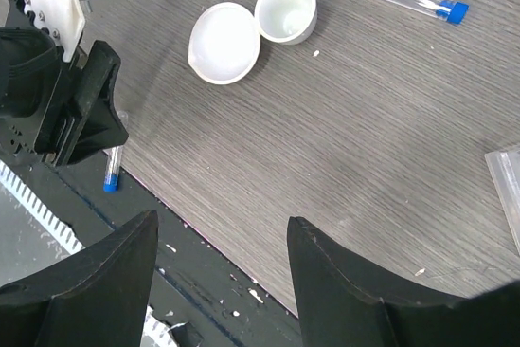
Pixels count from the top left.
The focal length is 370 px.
Which direction, right or left in the image, do you nudge the blue-capped tube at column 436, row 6 to move it farther from the blue cap at column 111, row 181?
Answer:
right
If you listed the objects in the order a Hebrew reader scans a line, which comes last, the blue-capped tube or the blue cap at column 111, row 181?
Answer:
the blue cap
If objects in the photo were listed from top to bottom, which of the blue-capped tube or the blue cap at column 111, row 181 would come earlier?
Answer:
the blue-capped tube
If the blue cap at column 111, row 181 were put where the blue-capped tube is and the blue-capped tube where the blue cap at column 111, row 181 is, would the blue-capped tube be moving away from the camera?
Answer:
yes
Moving at the same steady speed straight from the camera, which could the gripper reach last, the blue cap at column 111, row 181 or the blue-capped tube?
Answer:
the blue cap
If the gripper ignored the item closer to the image's top edge, which of the blue cap at column 111, row 181 or the blue-capped tube would it pick?
Answer:
the blue cap
